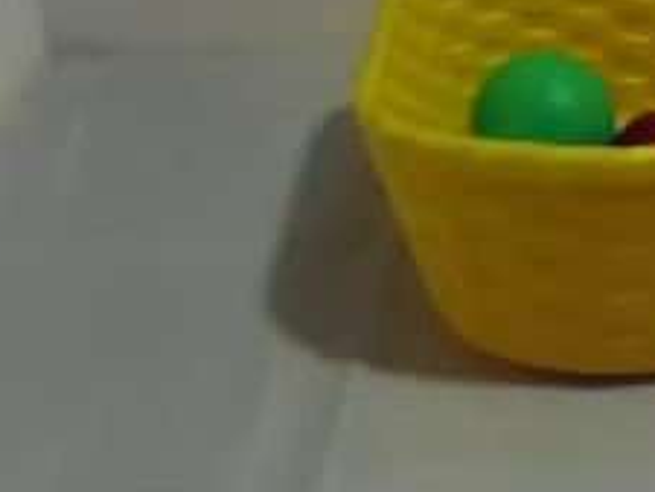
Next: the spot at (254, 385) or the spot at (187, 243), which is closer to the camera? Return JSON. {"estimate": "spot at (254, 385)"}
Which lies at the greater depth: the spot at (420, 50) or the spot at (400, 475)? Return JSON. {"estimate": "spot at (420, 50)"}
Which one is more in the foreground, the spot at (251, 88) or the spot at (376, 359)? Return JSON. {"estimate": "spot at (376, 359)"}
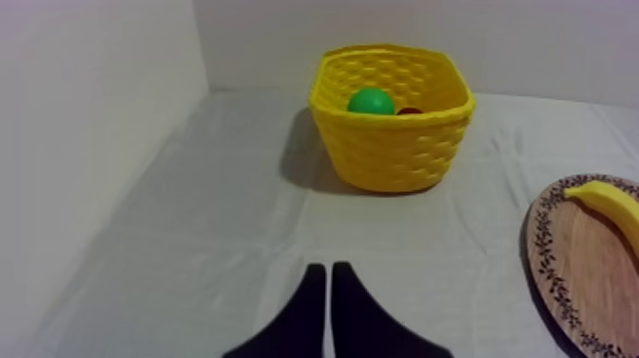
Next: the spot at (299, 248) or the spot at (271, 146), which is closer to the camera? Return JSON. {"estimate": "spot at (299, 248)"}
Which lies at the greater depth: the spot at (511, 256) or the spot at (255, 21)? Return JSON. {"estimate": "spot at (255, 21)"}
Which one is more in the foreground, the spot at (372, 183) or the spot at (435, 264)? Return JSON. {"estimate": "spot at (435, 264)"}
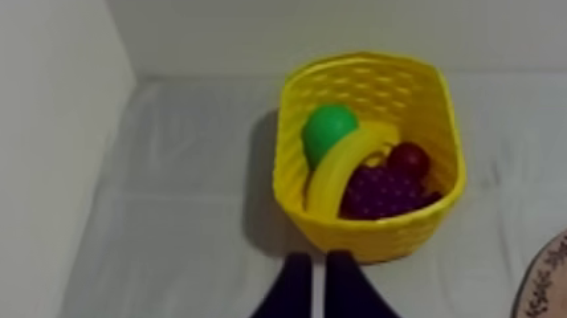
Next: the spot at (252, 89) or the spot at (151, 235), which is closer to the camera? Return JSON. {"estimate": "spot at (151, 235)"}
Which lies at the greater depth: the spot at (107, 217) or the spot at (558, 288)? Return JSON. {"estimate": "spot at (107, 217)"}
